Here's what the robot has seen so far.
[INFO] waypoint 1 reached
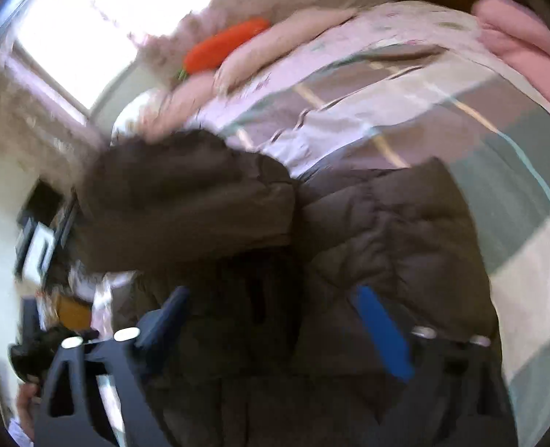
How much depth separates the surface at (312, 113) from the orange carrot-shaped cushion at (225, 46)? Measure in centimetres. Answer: 38.7 cm
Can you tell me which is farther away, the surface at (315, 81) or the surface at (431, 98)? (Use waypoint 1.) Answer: The surface at (315, 81)
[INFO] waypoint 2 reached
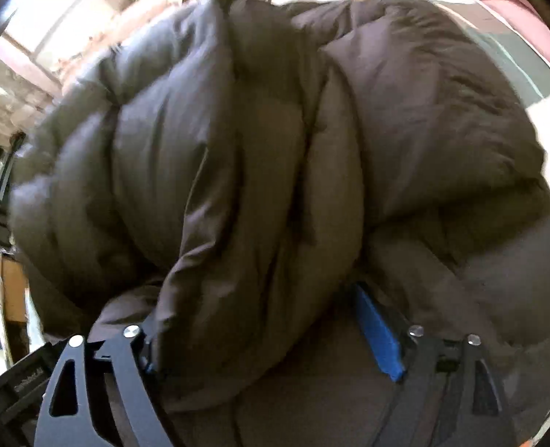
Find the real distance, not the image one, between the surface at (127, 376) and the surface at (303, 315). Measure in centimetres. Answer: 7.1 cm
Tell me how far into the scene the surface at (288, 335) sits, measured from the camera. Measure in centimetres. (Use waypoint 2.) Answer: 8.5 cm
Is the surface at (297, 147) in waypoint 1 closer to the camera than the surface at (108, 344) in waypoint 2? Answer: No
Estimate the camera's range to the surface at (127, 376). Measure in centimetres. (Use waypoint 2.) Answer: 4.4 cm
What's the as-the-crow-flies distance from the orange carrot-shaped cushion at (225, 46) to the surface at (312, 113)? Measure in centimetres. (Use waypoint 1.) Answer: 81.4 cm
